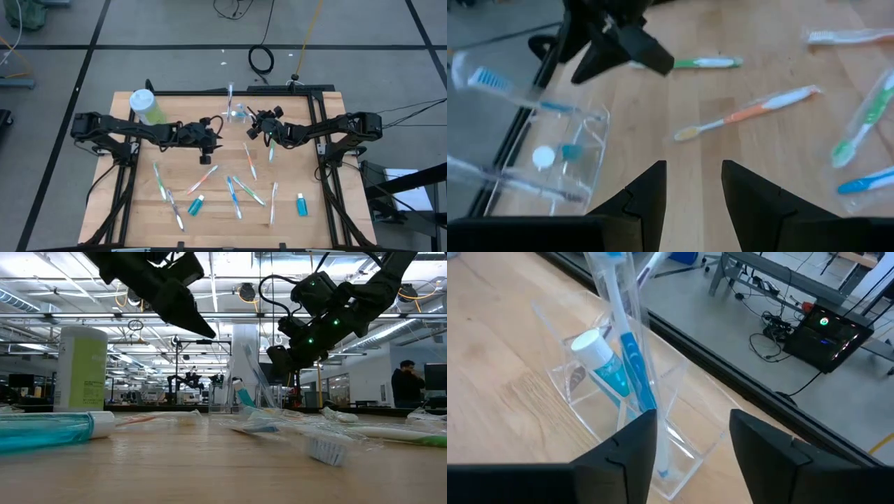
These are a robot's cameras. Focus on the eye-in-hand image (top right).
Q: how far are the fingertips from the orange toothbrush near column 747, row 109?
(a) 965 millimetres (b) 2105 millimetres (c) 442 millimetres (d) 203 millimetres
d
